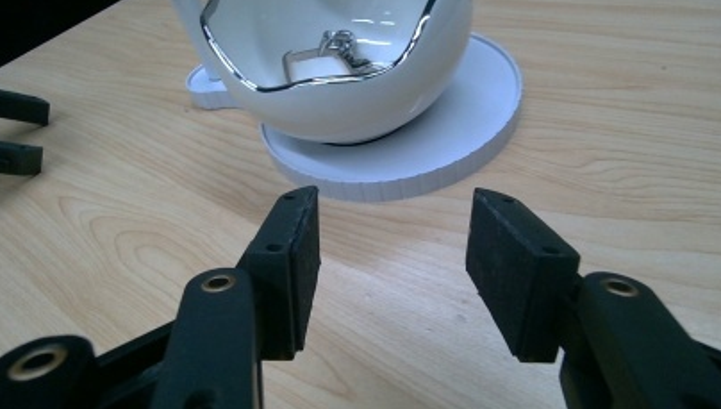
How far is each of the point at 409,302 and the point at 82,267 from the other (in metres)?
0.188

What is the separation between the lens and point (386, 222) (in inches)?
7.85

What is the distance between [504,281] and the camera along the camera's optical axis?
0.278 ft

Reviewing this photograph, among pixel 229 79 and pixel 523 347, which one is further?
pixel 229 79

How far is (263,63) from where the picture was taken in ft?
0.792

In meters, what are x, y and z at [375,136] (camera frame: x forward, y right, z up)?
(0.207, 0.008, 0.036)

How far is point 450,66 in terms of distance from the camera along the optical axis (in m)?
0.186

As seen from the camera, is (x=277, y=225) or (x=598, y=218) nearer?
(x=277, y=225)

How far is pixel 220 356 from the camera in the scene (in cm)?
5.3

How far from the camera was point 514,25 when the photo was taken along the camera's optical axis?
0.981 ft

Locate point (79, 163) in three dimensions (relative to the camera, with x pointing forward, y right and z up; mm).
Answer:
(292, -212, 31)

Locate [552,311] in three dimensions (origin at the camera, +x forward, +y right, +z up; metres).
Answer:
(0.075, 0.038, -0.021)

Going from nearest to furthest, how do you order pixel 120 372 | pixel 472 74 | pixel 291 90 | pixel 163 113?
pixel 120 372
pixel 291 90
pixel 472 74
pixel 163 113

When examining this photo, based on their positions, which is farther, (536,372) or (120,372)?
(536,372)

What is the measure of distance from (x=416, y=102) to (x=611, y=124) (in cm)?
11.6

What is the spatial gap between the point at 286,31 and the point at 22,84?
0.355 metres

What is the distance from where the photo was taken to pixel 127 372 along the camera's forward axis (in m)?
0.064

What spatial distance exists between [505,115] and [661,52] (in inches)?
4.95

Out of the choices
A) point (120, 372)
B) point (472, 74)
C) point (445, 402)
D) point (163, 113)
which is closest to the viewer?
point (120, 372)

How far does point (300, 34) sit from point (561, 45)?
18.2 cm

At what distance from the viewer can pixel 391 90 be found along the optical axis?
0.555 feet

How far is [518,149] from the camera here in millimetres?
215

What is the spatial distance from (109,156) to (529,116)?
29.6 centimetres
